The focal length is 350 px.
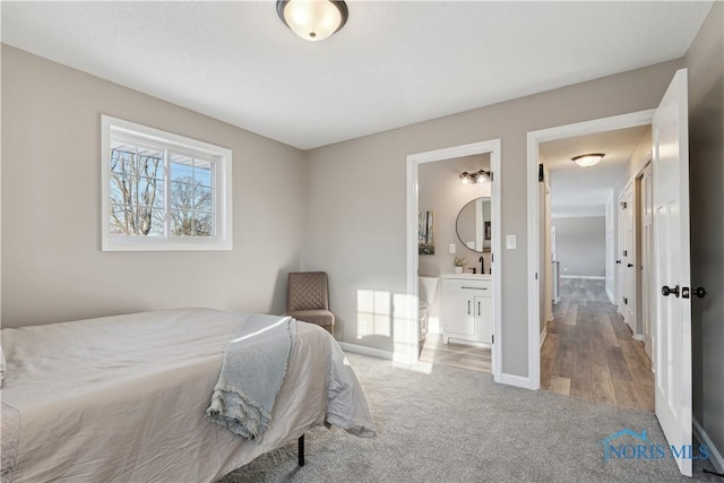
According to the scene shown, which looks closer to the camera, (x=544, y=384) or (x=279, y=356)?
(x=279, y=356)

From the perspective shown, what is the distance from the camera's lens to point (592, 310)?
6418 mm

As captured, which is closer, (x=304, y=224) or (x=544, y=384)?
(x=544, y=384)

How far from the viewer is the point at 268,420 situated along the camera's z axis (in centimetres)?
153

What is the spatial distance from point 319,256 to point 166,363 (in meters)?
2.92

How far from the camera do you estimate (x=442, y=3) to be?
1.81 metres

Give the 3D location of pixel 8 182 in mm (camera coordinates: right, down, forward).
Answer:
(-2166, -360, 2131)

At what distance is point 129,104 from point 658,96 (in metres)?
3.89

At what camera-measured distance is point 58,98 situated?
236 cm

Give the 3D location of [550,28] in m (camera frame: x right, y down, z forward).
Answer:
(1.09, -1.23, 2.02)

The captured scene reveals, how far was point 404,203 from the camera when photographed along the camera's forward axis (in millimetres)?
3623

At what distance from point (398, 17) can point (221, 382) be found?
2017 mm

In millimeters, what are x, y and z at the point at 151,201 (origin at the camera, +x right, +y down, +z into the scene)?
(-1808, -339, 2980)

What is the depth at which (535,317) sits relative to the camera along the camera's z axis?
2842mm

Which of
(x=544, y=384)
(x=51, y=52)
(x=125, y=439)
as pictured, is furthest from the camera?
(x=544, y=384)

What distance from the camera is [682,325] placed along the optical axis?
173cm

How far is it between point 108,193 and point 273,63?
1.55m

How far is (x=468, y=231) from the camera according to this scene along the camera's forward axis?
4.76 m

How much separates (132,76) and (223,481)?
2.71 meters

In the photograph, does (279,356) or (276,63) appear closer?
(279,356)

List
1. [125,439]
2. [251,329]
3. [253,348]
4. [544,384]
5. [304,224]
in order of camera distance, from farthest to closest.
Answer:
[304,224]
[544,384]
[251,329]
[253,348]
[125,439]

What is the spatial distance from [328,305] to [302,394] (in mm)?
2426

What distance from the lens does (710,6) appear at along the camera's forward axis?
182cm
